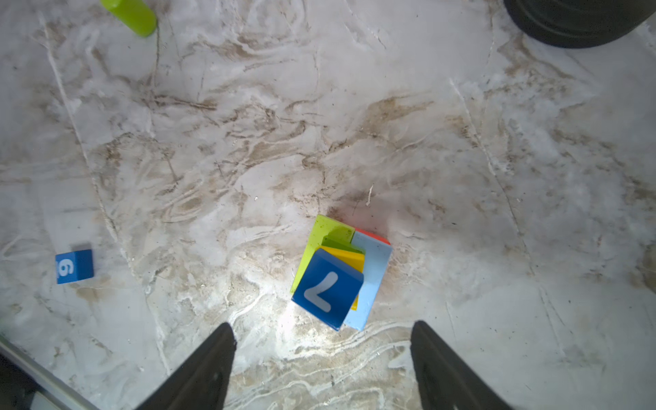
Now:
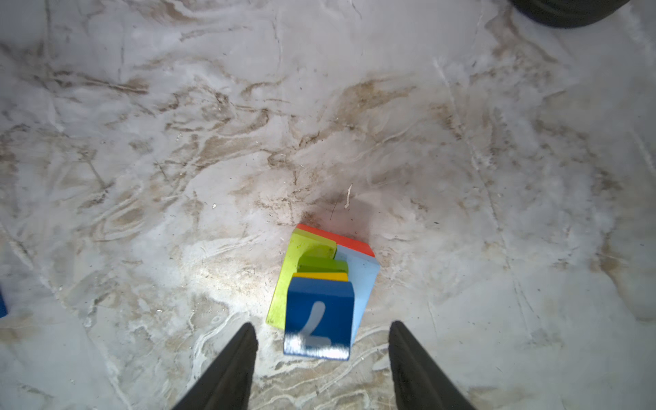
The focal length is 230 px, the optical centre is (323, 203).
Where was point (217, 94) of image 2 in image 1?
[267, 110]
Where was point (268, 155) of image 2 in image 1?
[302, 157]
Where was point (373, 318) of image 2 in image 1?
[390, 313]
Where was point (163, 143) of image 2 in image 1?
[223, 147]
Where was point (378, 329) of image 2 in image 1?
[395, 325]
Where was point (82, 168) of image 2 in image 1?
[163, 164]
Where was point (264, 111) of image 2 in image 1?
[302, 122]
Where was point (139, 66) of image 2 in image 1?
[212, 90]
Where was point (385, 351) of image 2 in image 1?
[403, 348]
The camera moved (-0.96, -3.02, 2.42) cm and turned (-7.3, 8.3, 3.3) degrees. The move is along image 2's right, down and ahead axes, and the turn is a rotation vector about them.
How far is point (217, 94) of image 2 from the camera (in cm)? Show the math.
In image 1: (267, 110)
Lens distortion: small, but non-square pixels can throw off triangulation
Depth by eye ≈ 18.3 cm
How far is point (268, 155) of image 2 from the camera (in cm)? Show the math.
In image 1: (302, 157)
Lens distortion: small
Without the rotation = (302, 157) rotated by (7.3, -8.3, -3.3) degrees = (263, 126)
Disparity in y = 126 − 155 = -29 px
Pixels from centre = 126 − 203 = -77 px
Depth = (focal length × move down − pixels from centre × move ahead) / disparity = (230 × (-3.02) − (-77) × 2.42) / (-29) = (-694.6 − (-186.34)) / (-29) = -508.26 / (-29) = 17.5 cm
